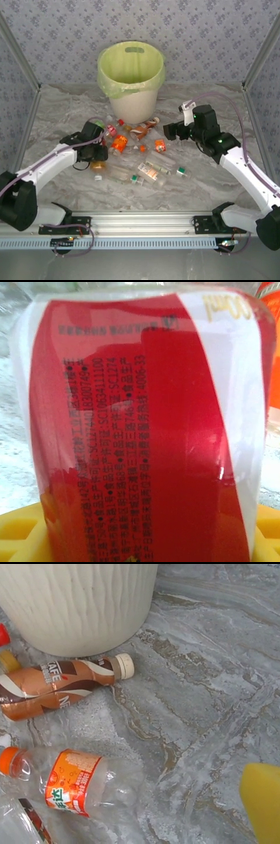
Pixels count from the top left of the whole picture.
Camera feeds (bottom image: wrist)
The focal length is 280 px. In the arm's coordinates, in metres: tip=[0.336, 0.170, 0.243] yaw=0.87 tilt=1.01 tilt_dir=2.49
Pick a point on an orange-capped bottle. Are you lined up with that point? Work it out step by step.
Orange-capped bottle: pixel (75, 780)
Where the gripper would land if lowered vertically: (124, 825)
Offset right in the image ≈ -0.042 m
Offset up in the image ≈ 0.034 m
Image right, in the arm's axes = (cos(yaw), sin(yaw)) = (cos(0.87), sin(0.87)) = (0.645, 0.764)
Image up, in the arm's axes = (-sin(yaw), cos(yaw)) = (-0.764, 0.645)
Move = offset right × image right + offset up × image up = -0.042 × (0.645, 0.764) + 0.034 × (-0.764, 0.645) = (-0.053, -0.010) m
Goal = tip + move = (0.336, 0.170) + (-0.053, -0.010) = (0.283, 0.160) m
Length of the move = √((-0.053)² + (-0.010)²) = 0.054 m
Lined up (within 0.02 m)? 0.054 ≥ 0.02, so no
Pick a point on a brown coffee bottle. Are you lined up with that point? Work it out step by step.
Brown coffee bottle: pixel (61, 686)
Where the gripper would land if lowered vertically: (124, 825)
Offset right in the image ≈ -0.061 m
Offset up in the image ≈ 0.136 m
Image right, in the arm's axes = (cos(yaw), sin(yaw)) = (cos(0.87), sin(0.87)) = (0.645, 0.764)
Image up, in the arm's axes = (-sin(yaw), cos(yaw)) = (-0.764, 0.645)
Move = offset right × image right + offset up × image up = -0.061 × (0.645, 0.764) + 0.136 × (-0.764, 0.645) = (-0.143, 0.041) m
Goal = tip + move = (0.336, 0.170) + (-0.143, 0.041) = (0.193, 0.211) m
Length of the move = √((-0.143)² + 0.041²) = 0.149 m
Lined up (within 0.02 m)? 0.149 ≥ 0.02, so no
